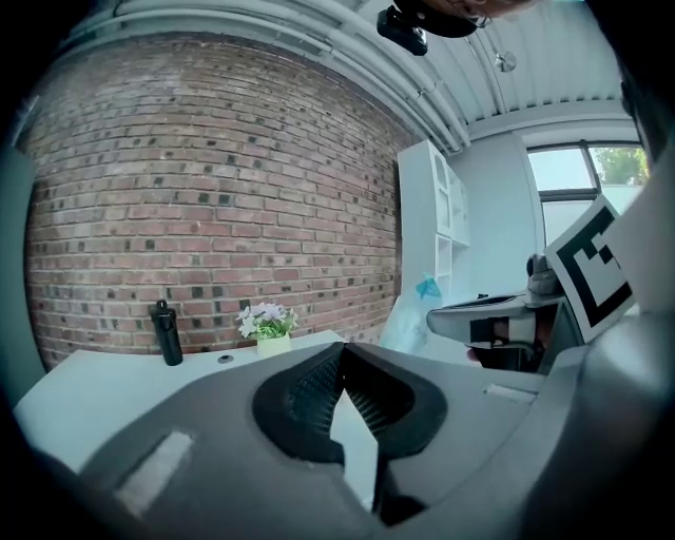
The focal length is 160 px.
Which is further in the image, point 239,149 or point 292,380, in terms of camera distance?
point 239,149

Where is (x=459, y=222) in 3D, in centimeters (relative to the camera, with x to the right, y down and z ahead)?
(105.5, -39.5, 118.0)

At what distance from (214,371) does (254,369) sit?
20.73 inches

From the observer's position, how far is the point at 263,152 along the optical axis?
0.553m

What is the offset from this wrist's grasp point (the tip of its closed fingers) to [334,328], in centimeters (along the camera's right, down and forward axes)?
(-3.3, 27.7, 70.3)

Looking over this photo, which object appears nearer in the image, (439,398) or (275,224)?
(439,398)

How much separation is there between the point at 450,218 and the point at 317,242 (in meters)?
0.924

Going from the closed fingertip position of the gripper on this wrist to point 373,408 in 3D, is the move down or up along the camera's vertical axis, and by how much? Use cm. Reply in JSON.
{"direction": "down", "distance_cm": 2.7}

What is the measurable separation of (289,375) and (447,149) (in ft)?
8.116

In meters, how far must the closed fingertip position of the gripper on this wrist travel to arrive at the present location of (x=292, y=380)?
0.057

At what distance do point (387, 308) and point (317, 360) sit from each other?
3.532 ft

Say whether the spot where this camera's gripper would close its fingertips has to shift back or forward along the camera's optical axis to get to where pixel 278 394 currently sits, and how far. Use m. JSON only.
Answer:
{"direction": "back", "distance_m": 0.060}

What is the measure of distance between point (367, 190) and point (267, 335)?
91.9 centimetres

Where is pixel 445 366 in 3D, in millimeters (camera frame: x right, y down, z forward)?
(55, 52, 65)

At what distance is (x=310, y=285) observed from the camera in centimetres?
72.4

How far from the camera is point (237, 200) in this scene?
1.714 feet

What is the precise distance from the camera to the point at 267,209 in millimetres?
592

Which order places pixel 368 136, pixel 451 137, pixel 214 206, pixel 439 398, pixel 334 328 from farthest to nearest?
pixel 451 137 → pixel 368 136 → pixel 334 328 → pixel 214 206 → pixel 439 398

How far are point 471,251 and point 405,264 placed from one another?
1.097 meters

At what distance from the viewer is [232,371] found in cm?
6.2

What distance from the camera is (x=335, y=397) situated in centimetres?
8.9

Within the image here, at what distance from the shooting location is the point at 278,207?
0.619 metres

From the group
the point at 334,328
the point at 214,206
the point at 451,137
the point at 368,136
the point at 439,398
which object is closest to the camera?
the point at 439,398

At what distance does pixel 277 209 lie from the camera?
0.617 m

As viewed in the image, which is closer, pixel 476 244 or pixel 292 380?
pixel 292 380

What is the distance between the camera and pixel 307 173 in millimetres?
681

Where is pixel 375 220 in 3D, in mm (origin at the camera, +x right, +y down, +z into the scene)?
(228, -287, 959)
